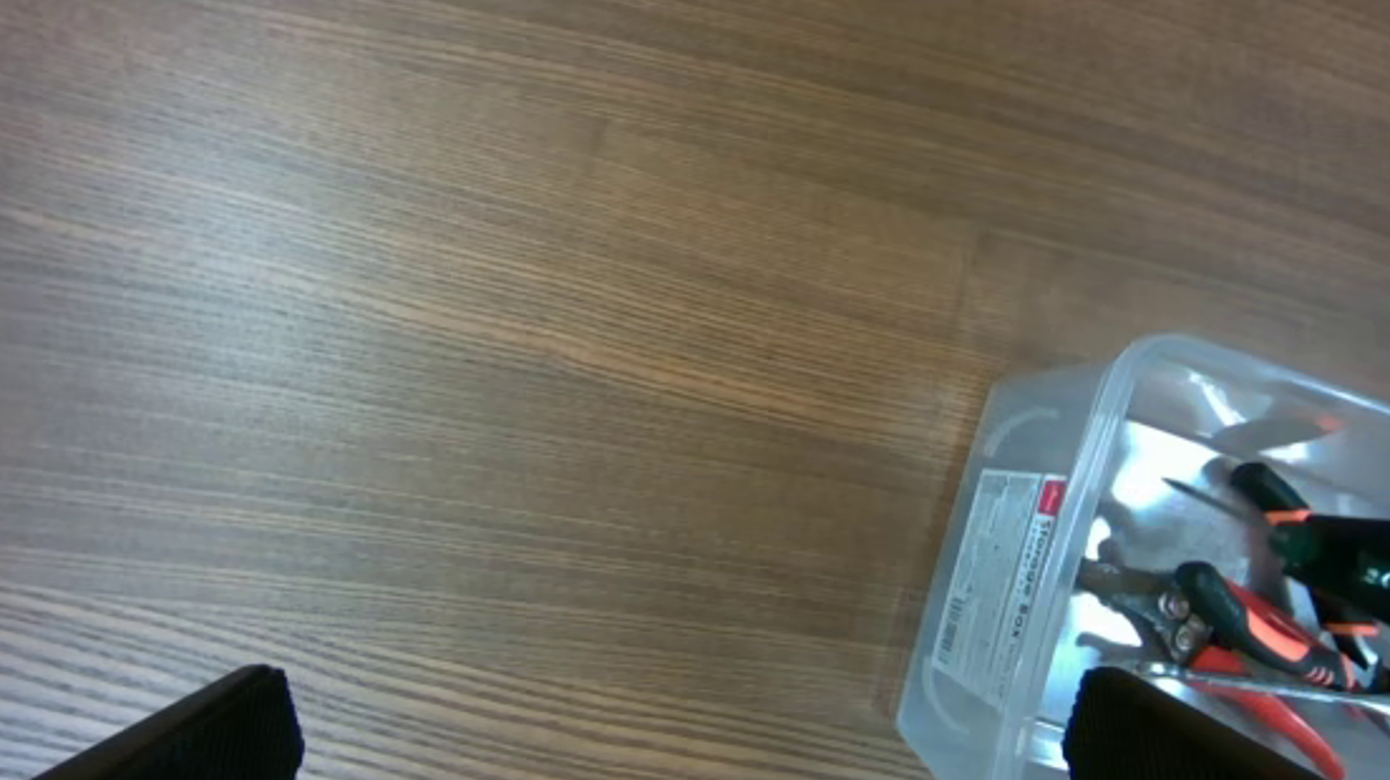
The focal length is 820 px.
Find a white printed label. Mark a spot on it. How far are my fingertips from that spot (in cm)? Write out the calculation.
Where the fingertips would meet: pixel (680, 706), depth ~ 9.5 cm
White printed label: pixel (1016, 512), depth ~ 29.0 cm
Forward = object depth - fingertip depth = 29.0 - 9.5 = 19.5 cm
Right of the fingertips ~ 11.7 cm
Down from the fingertips ~ 0.0 cm
Straight-line distance = sqrt(forward**2 + right**2 + down**2) = sqrt(19.5**2 + 11.7**2 + 0.0**2) = 22.7 cm
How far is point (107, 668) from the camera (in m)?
0.299
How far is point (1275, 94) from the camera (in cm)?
37.4
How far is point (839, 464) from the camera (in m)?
0.343
